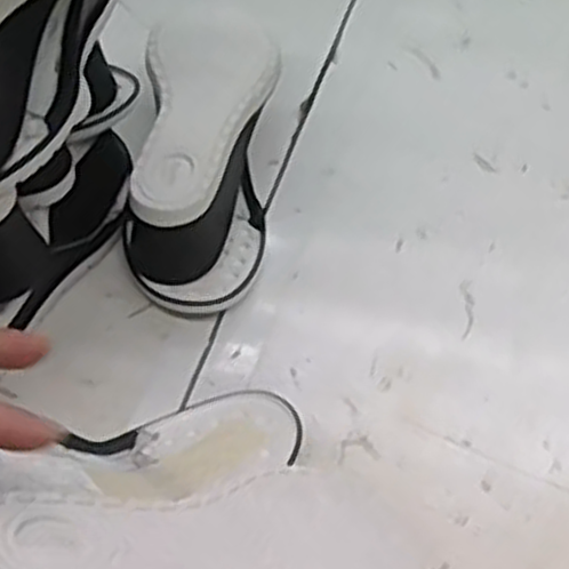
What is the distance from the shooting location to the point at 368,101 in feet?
2.241

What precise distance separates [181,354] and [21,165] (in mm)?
162

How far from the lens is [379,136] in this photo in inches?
25.64

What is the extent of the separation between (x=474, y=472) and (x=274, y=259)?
18.2cm

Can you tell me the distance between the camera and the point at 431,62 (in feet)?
2.334

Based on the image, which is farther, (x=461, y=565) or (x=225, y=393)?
(x=225, y=393)

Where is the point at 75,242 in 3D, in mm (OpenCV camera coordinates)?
(-128, -26, 552)

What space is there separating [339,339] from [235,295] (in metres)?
0.068

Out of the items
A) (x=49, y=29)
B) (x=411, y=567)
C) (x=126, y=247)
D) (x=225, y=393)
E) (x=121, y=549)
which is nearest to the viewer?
(x=121, y=549)

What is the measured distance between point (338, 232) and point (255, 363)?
117 mm

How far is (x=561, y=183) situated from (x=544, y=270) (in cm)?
8.3

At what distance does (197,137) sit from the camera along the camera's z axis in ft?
1.764

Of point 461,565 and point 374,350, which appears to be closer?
point 461,565

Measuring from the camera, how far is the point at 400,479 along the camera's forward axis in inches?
18.25

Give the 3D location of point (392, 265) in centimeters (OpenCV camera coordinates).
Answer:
(6.6, -1.2, 56.3)

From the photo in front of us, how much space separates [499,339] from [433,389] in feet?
0.174

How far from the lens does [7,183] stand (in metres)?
0.404

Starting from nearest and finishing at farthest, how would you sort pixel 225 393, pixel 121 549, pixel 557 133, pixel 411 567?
pixel 121 549
pixel 411 567
pixel 225 393
pixel 557 133

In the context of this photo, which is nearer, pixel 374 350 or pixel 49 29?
pixel 49 29

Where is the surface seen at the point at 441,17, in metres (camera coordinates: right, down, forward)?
(0.128, -0.217, 0.748)

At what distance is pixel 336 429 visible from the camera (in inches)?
19.01

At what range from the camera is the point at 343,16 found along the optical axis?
0.755 m

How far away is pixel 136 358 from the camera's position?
52.4 centimetres
